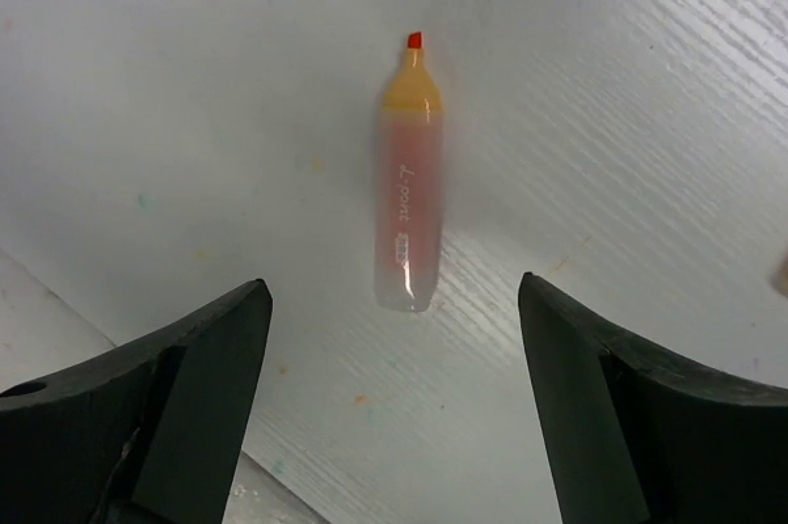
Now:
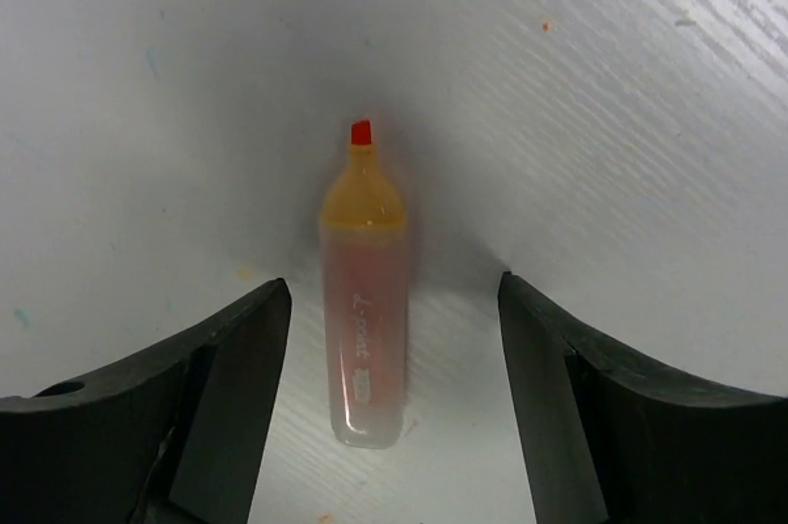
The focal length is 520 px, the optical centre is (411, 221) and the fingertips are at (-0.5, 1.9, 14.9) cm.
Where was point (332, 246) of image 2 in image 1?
[385, 128]
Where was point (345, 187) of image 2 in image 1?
[399, 78]
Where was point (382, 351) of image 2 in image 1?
[419, 215]
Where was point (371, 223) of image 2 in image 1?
[418, 107]
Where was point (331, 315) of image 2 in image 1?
[380, 187]
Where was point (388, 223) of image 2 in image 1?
[432, 110]
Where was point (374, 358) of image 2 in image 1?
[413, 223]
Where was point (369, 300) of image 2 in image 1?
[412, 171]
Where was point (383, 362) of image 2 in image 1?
[420, 225]
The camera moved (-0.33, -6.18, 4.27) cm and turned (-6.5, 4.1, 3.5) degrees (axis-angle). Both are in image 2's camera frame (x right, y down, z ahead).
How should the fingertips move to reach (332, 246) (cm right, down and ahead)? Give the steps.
Same point in image 1: (385, 128)
Lens distortion: small
With the camera's turn undone = (385, 128) rotated by (6.5, -4.1, -3.5) degrees = (339, 68)
Disparity in y = 68 - 246 = -178 px
Pixels from centre = 68 - 221 = -153 px
Depth = (focal length * move down - pixels from centre * move ahead) / disparity = (520 * (-6.18) - (-153) * 4.27) / (-178) = (-3213.6 - (-653.31)) / (-178) = -2560.29 / (-178) = 14.4 cm
Right of the camera = (x - centre x) * depth / focal length = (332 - 411) * 14.4 / 520 = -2.2 cm
Down from the camera = (y - centre y) * depth / focal length = (246 - 221) * 14.4 / 520 = 0.7 cm
Offset = (right, down, depth) - fingertips = (-2.2, 0.7, 14.4) - (-0.5, 1.9, 14.9) = (-1.7, -1.2, -0.5) cm
Would the fingertips close on that exact spot? maybe
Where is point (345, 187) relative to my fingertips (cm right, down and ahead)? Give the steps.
Same point in image 1: (399, 78)
Lens distortion: small
With the camera's turn undone = (399, 78) rotated by (6.5, -4.1, -3.5) degrees = (349, 14)
Disparity in y = 14 - 187 = -173 px
Pixels from centre = 14 - 221 = -207 px
Depth = (focal length * move down - pixels from centre * move ahead) / disparity = (520 * (-6.18) - (-207) * 4.27) / (-173) = (-3213.6 - (-883.89)) / (-173) = -2329.71 / (-173) = 13.5 cm
Right of the camera = (x - centre x) * depth / focal length = (345 - 411) * 13.5 / 520 = -1.7 cm
Down from the camera = (y - centre y) * depth / focal length = (187 - 221) * 13.5 / 520 = -0.9 cm
Offset = (right, down, depth) - fingertips = (-1.7, -0.9, 13.5) - (-0.5, 1.9, 14.9) = (-1.2, -2.8, -1.4) cm
Would the fingertips close on that exact spot? no
